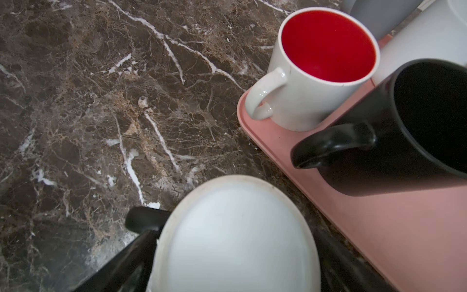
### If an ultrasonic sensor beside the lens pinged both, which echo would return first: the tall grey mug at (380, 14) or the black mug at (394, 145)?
The black mug

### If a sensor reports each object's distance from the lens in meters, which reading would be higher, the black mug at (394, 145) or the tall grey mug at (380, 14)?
The tall grey mug

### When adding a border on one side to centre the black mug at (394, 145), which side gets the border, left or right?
Right

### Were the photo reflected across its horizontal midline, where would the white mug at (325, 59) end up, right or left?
Right

